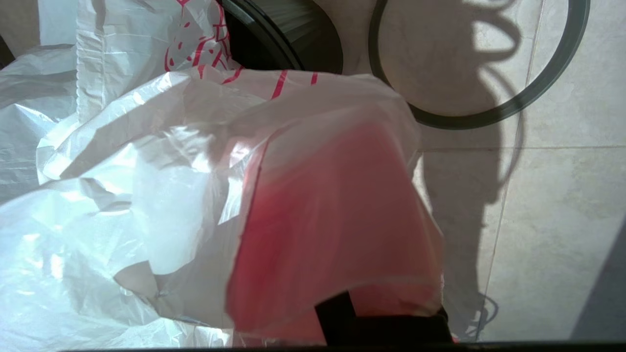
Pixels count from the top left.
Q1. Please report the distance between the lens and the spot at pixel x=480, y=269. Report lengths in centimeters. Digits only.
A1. 62.3

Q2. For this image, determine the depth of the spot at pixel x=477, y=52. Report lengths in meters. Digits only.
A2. 0.430

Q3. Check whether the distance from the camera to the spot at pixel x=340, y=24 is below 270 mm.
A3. no

